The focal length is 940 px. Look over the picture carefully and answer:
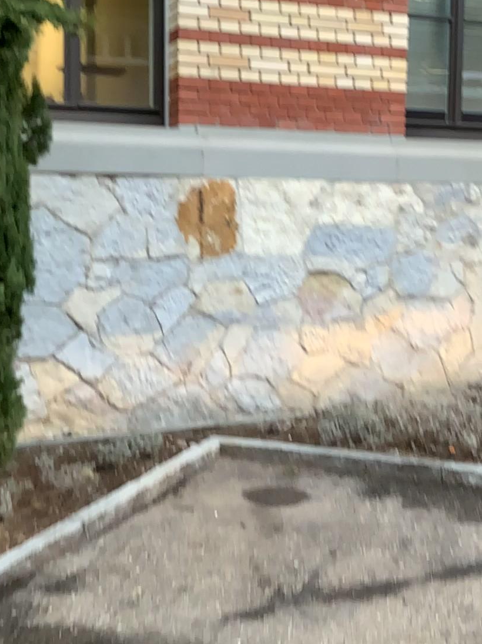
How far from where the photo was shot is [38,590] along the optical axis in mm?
3518

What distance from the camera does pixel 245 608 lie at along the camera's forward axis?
3.42 metres

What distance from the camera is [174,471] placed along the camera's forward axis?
15.7 ft

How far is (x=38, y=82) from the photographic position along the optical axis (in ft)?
12.2

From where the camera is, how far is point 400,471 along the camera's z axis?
4.84m

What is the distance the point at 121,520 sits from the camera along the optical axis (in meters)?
4.22

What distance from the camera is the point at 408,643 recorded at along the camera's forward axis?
10.3 feet

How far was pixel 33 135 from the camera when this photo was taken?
3.94m
